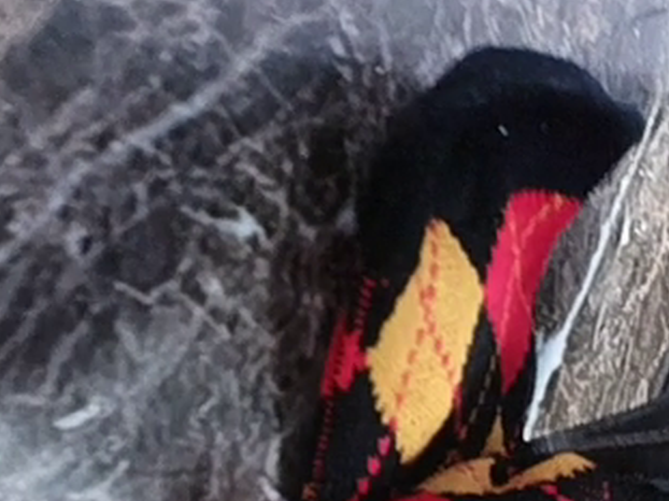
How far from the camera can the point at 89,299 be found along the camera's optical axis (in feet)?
0.258

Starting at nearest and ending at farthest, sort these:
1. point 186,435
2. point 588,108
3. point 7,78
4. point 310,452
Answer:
1. point 7,78
2. point 186,435
3. point 310,452
4. point 588,108

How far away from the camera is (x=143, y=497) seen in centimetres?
8.8

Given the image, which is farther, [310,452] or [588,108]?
[588,108]

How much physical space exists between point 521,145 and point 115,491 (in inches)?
3.56

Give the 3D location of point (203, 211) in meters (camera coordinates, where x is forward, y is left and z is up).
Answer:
(0.090, 0.016, 0.005)

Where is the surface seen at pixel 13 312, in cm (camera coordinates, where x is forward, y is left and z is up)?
(7.2, 3.3, -0.6)

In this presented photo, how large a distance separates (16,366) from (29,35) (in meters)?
0.034

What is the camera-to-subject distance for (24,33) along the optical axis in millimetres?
67

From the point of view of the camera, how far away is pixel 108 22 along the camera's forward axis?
0.075 metres

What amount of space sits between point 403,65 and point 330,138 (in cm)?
2.1

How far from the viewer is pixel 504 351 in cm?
14.0

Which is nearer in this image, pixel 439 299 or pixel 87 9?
pixel 87 9

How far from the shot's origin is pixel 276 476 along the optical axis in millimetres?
108

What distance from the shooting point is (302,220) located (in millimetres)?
103

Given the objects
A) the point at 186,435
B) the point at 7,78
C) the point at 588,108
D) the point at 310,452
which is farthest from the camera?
the point at 588,108

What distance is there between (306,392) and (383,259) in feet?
0.076

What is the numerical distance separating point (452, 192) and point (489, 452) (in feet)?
0.187

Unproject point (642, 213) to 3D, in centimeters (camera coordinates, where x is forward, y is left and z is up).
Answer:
(22.5, -9.9, 1.2)

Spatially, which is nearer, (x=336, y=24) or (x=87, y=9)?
(x=87, y=9)

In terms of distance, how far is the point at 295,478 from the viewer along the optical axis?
4.37 inches

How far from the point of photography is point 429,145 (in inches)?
4.47
